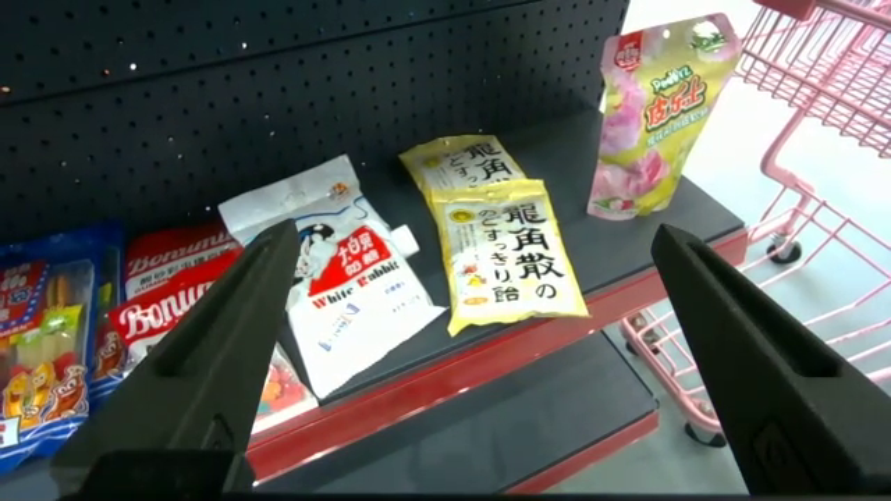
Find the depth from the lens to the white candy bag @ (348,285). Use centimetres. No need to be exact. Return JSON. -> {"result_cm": 41}
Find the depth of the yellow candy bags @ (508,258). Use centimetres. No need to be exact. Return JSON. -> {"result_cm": 45}
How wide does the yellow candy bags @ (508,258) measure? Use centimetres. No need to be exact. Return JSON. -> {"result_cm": 12}
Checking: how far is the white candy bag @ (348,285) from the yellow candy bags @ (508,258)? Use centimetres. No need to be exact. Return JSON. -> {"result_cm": 16}
